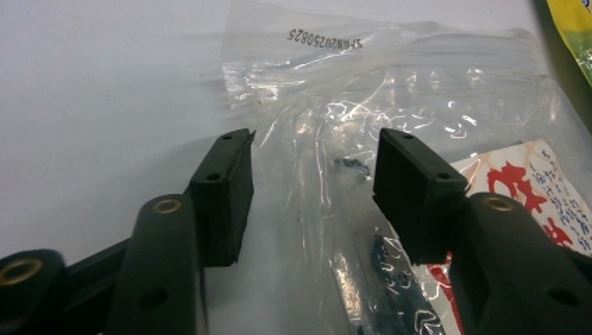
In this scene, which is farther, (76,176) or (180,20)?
(180,20)

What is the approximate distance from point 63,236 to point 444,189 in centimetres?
10.1

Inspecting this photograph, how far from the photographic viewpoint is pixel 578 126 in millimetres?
182

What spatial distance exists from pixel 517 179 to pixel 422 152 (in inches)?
2.52

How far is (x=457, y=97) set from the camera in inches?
6.08

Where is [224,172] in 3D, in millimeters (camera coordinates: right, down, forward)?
(-17, 1, 71)

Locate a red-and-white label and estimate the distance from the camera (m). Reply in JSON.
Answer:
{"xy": [524, 182], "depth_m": 0.119}

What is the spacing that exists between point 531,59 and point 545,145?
90 millimetres

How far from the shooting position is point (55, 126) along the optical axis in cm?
9.1

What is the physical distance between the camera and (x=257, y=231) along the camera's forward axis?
3.96 inches

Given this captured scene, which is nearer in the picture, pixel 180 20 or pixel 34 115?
pixel 34 115

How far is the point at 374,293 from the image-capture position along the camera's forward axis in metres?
0.102

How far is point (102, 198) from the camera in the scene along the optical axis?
0.291ft

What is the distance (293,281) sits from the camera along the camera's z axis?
99mm

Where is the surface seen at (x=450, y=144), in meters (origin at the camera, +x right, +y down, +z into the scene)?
(0.073, -0.011, 0.141)

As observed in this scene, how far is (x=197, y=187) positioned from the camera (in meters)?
0.069

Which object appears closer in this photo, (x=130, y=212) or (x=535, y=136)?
(x=130, y=212)

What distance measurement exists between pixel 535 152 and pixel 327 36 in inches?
4.08
